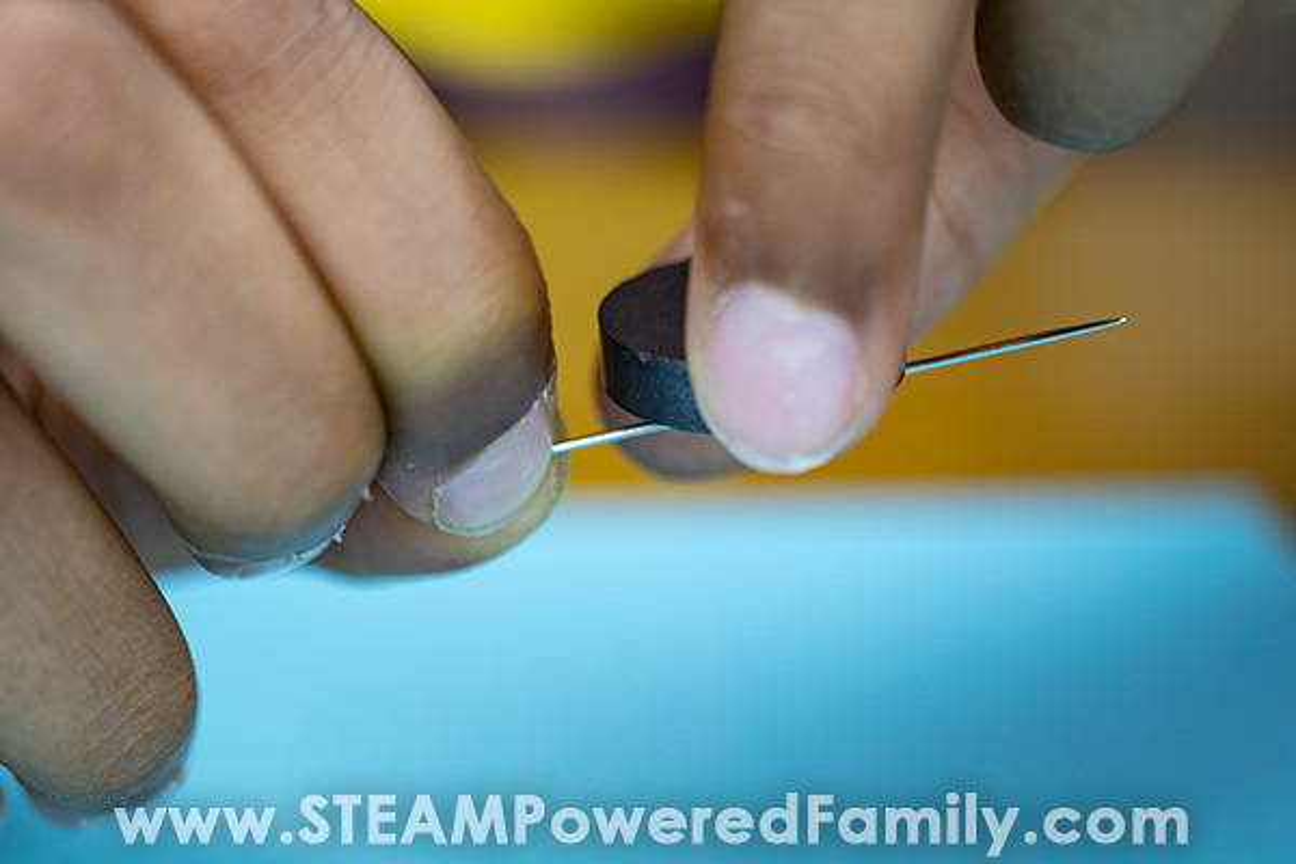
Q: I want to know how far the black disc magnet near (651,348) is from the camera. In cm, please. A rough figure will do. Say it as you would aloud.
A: fourteen centimetres
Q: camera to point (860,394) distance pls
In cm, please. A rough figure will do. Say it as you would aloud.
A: thirteen centimetres
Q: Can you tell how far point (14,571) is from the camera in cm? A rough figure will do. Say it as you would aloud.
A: fifteen centimetres
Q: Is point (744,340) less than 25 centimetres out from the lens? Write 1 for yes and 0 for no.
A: 1
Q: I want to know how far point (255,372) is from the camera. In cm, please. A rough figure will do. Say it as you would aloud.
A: fourteen centimetres
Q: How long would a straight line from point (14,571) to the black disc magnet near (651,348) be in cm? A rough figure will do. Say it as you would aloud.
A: five centimetres
